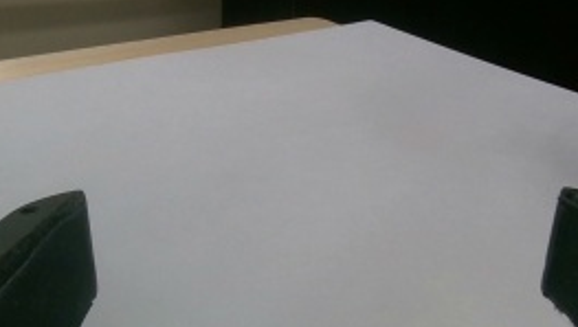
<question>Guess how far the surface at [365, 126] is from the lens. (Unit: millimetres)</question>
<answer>approx. 394 mm</answer>
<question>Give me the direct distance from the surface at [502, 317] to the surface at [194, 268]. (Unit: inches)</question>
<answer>approx. 6.0 in</answer>
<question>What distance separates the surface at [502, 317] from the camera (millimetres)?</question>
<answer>approx. 234 mm</answer>
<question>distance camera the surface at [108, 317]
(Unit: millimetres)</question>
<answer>approx. 200 mm</answer>
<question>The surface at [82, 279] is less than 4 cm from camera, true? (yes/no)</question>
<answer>no</answer>
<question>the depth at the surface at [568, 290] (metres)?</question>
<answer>approx. 0.084 m</answer>
